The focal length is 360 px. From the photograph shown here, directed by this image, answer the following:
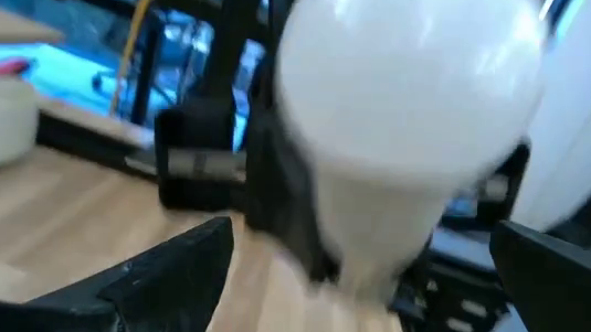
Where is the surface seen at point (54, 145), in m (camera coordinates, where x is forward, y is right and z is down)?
(0.584, -0.376, -0.033)

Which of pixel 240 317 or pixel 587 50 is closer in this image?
pixel 240 317

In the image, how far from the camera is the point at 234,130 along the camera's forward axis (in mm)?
188

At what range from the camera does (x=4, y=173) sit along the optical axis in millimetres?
500

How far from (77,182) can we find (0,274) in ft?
0.635

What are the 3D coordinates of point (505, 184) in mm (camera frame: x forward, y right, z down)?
(187, 115, 10)

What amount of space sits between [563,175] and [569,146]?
0.765ft

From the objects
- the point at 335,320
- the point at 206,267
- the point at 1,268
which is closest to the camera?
the point at 206,267

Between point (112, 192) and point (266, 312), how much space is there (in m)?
0.293

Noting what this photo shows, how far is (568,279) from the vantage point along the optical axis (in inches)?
2.77

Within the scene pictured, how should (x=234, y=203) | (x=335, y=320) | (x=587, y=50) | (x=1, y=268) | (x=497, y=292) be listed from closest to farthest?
(x=234, y=203)
(x=1, y=268)
(x=335, y=320)
(x=497, y=292)
(x=587, y=50)

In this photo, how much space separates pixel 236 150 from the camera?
19.0cm

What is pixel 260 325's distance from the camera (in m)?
0.412

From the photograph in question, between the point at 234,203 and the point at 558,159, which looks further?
the point at 558,159

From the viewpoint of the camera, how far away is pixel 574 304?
0.069 m

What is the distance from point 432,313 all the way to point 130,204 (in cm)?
55.5

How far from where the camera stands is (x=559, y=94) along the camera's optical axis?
233.9 cm

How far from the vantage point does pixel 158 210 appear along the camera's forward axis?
0.543 m

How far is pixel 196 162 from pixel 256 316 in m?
0.297

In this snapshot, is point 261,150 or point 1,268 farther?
point 1,268

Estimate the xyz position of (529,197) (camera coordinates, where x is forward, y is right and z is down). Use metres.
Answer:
(2.617, 1.807, 0.247)

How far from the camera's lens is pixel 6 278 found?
0.362 metres

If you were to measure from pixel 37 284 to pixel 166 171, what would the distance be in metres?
0.290
